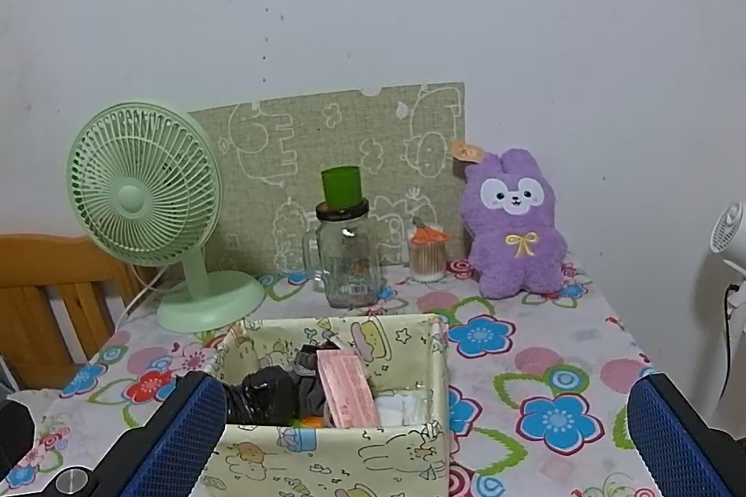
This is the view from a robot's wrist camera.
**Question:** Between the claim that the pink packet at 348,394 is further left than the purple plush and the claim that the purple plush is further left than the pink packet at 348,394, which is correct, the first claim or the second claim? Return JSON.
**Answer:** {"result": "the first claim"}

**Question:** Reading the photo as a north-up map, which of the pink packet at 348,394 or the purple plush would you reach first when walking in from its southern edge? Return JSON.
**Answer:** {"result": "the pink packet"}

**Question:** After a quarter turn clockwise, is the purple plush above or below the green lid? Return JSON.
**Answer:** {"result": "below"}

**Question:** Reading the photo row by row from the bottom, which of the pink packet at 348,394 or the purple plush would you reach first? Return JSON.
**Answer:** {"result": "the pink packet"}

